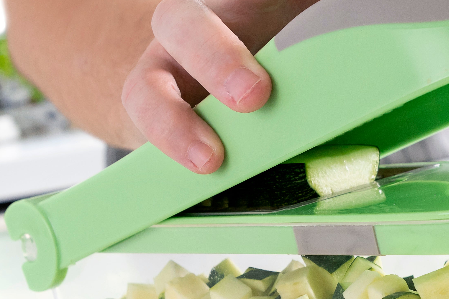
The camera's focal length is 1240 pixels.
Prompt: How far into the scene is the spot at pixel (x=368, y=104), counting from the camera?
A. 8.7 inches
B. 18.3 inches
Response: B

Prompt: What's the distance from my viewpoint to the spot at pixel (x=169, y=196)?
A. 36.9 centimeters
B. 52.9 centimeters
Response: B

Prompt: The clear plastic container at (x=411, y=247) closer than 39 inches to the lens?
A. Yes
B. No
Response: A

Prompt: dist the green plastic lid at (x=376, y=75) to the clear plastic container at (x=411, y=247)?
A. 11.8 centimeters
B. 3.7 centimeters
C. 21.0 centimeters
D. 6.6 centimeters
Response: D

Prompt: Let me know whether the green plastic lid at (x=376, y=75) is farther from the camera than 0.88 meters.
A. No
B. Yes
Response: A

